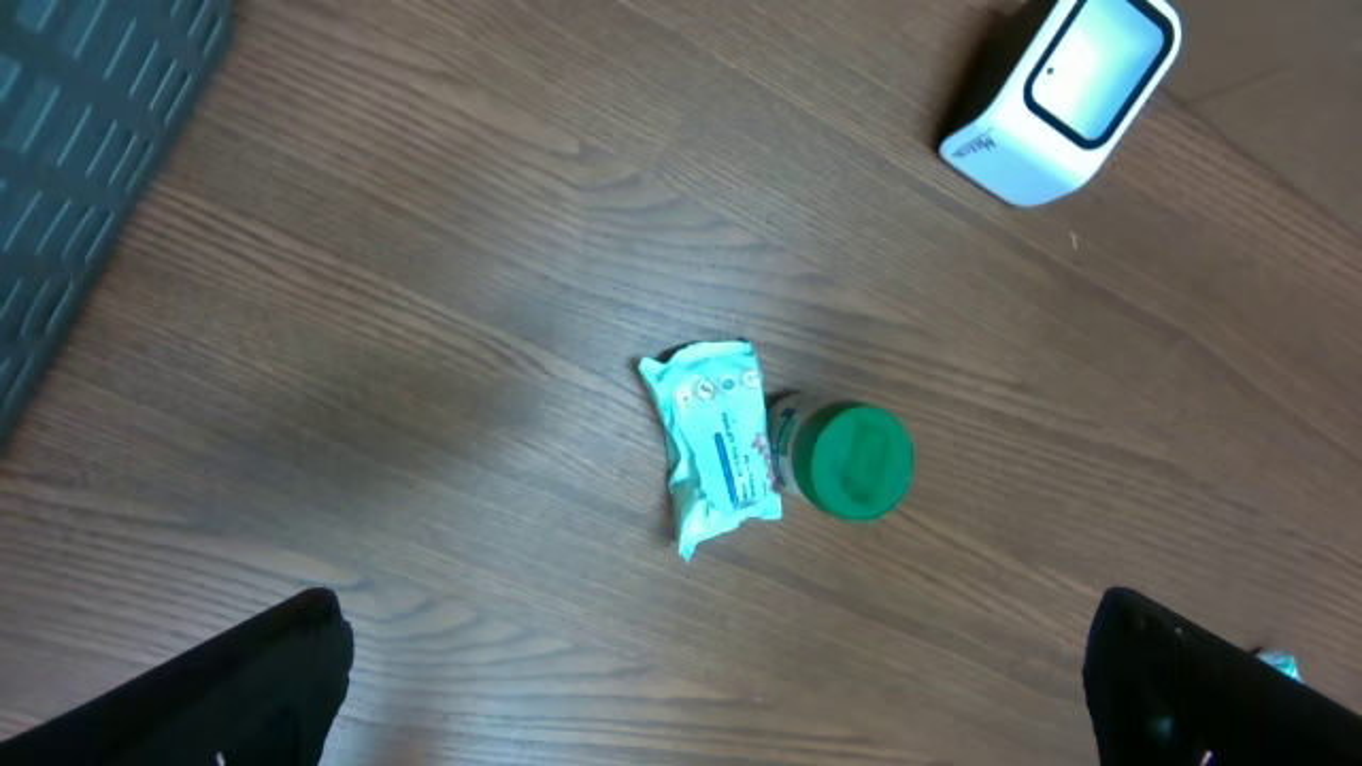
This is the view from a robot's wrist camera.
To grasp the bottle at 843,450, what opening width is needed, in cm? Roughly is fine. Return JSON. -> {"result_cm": 8}
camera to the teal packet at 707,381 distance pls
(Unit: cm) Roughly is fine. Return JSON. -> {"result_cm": 42}
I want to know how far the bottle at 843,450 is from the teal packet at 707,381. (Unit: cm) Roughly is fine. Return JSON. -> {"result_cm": 9}
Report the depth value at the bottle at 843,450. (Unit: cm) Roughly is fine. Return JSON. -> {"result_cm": 38}
